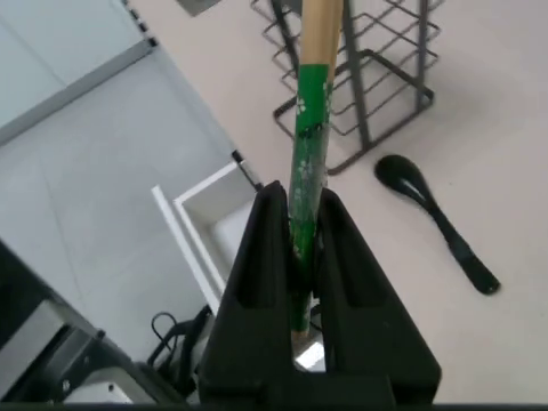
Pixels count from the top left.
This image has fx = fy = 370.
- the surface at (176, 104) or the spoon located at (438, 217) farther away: the surface at (176, 104)
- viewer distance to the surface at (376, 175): 15.5 inches
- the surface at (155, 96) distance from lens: 61.0 inches
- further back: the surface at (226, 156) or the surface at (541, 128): the surface at (226, 156)
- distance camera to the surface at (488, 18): 18.2 inches
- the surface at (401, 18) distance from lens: 18.9 inches
